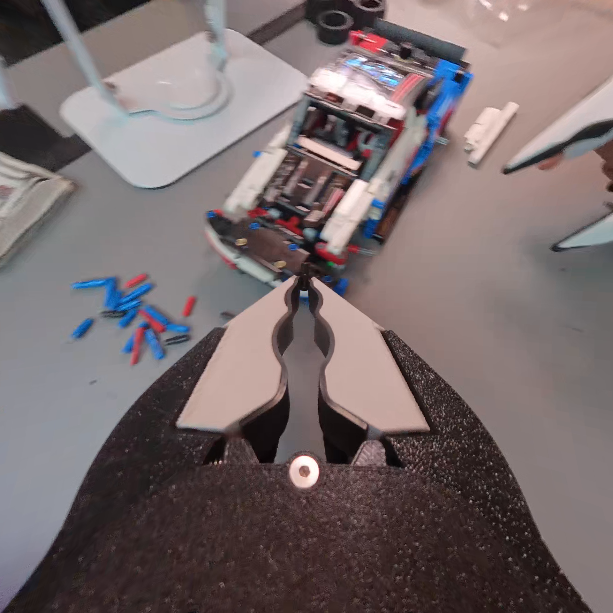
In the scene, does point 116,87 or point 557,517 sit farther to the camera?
point 116,87

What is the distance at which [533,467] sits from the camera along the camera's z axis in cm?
16.3

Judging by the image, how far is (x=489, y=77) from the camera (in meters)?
0.30

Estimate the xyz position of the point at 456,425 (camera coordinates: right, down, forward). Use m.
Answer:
(0.038, 0.030, 0.065)

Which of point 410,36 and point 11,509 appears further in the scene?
point 410,36

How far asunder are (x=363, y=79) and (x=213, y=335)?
0.685 ft

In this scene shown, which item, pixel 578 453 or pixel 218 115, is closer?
pixel 578 453

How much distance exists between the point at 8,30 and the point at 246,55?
7.398 ft

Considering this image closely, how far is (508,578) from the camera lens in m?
0.04

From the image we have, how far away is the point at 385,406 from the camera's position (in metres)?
0.07

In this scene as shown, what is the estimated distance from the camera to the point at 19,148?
0.819ft

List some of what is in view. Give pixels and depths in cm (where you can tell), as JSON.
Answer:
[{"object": "small black pin", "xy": [304, 271]}, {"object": "brick-built race car", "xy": [335, 155], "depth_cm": 18.4}]

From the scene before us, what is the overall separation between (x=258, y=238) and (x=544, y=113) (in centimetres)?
35.0

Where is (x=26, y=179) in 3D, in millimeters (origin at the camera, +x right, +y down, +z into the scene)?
(-239, -109, 220)

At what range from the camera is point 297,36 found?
0.32m

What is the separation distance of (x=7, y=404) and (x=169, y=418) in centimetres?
19.8

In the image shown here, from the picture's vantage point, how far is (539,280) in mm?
210

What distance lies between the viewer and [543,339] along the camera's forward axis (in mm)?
193
